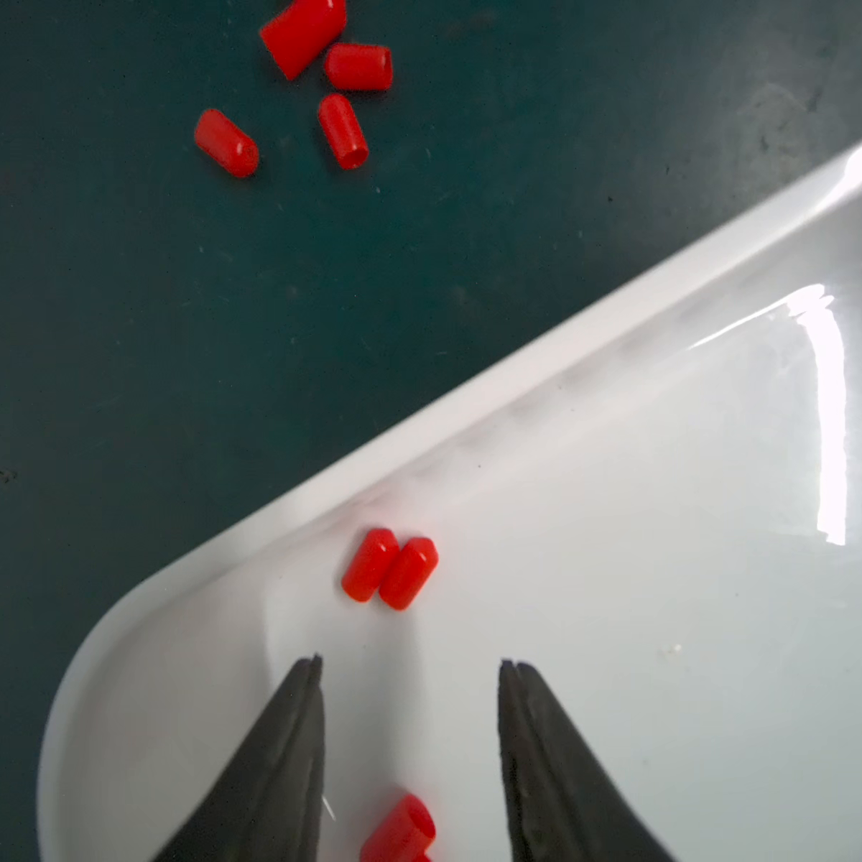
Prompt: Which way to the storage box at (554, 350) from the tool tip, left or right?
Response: Hmm, right.

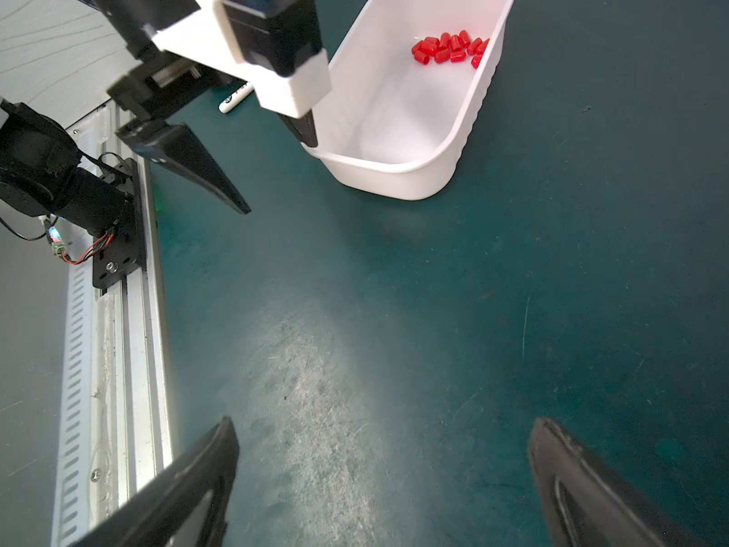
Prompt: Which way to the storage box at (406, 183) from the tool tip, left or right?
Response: Hmm, right.

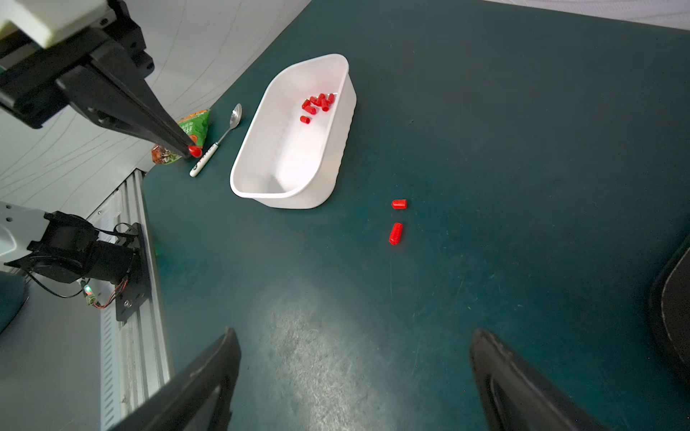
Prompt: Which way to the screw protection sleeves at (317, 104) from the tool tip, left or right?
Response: Hmm, left.

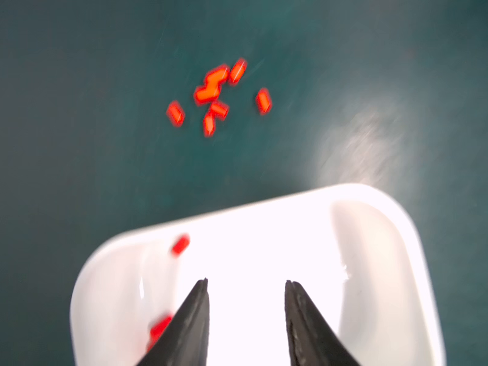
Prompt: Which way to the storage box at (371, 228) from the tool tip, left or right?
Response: Hmm, right.

